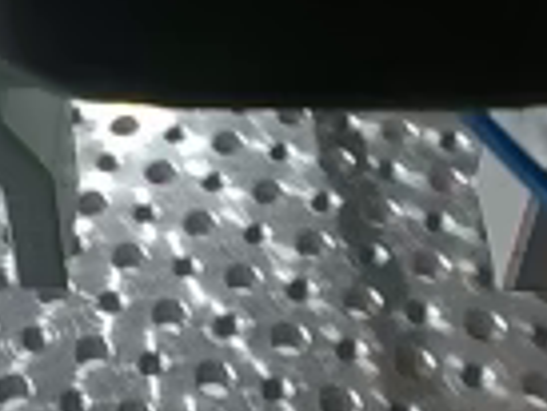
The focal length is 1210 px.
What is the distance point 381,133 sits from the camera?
321mm

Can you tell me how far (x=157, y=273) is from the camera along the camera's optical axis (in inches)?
11.41

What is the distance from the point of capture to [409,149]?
31.8cm

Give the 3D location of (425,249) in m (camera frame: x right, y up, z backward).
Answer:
(0.037, -0.011, -0.297)

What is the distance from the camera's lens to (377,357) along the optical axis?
0.907ft

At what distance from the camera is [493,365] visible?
0.276 m

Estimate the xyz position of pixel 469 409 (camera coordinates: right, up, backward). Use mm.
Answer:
(42, -44, -268)

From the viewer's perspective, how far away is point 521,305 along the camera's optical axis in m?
0.287

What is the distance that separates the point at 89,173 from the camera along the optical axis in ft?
1.016

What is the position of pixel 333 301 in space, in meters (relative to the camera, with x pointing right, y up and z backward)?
(0.014, -0.022, -0.286)

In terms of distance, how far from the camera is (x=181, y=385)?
27.1 centimetres

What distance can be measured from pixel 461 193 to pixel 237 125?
6.1 cm

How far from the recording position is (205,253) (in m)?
0.294
